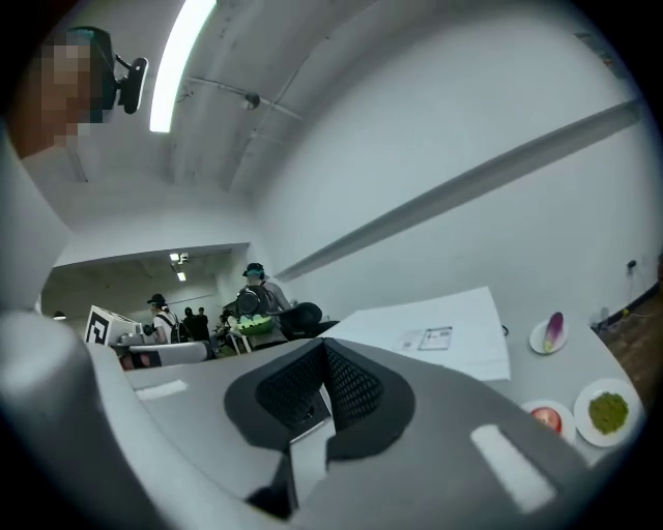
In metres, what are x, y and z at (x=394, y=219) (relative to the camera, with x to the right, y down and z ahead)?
(0.524, -0.348, 1.216)

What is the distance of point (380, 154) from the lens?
1.048 m

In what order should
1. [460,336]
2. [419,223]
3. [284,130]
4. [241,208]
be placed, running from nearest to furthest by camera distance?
[460,336], [419,223], [284,130], [241,208]

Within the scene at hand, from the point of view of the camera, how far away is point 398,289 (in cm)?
127.6

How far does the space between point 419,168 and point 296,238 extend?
1435mm

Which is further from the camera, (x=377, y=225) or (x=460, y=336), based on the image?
(x=377, y=225)

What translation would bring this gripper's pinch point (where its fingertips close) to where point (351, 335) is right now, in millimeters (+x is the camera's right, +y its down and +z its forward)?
(58, 128, 252)

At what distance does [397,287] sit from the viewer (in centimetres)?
128.0

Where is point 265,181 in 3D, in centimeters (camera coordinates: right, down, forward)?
(-100.2, -124.2, 215.9)

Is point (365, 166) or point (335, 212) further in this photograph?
point (335, 212)

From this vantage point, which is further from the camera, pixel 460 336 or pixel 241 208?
pixel 241 208

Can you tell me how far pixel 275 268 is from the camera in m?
2.293

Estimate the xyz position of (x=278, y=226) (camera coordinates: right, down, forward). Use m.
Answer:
(-0.727, -0.496, 2.074)

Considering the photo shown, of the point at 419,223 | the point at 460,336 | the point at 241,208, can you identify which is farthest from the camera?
the point at 241,208

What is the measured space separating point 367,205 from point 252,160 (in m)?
1.895

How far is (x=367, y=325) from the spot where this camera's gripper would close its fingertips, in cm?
32.0

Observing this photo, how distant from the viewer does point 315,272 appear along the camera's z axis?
193.5 cm

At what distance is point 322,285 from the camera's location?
188.3cm

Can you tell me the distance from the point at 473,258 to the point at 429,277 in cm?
35.9

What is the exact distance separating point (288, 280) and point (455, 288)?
2093mm

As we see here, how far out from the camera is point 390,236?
126.1 centimetres

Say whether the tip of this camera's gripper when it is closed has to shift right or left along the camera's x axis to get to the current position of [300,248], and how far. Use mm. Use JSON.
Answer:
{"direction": "left", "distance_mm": 345}

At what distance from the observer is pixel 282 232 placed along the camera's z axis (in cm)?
202.9

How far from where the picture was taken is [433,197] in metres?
0.987

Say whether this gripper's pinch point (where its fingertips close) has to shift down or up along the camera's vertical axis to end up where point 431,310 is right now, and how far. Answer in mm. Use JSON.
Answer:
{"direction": "down", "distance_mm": 56}

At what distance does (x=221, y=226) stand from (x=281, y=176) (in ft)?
3.911

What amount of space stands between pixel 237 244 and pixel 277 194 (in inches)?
40.79
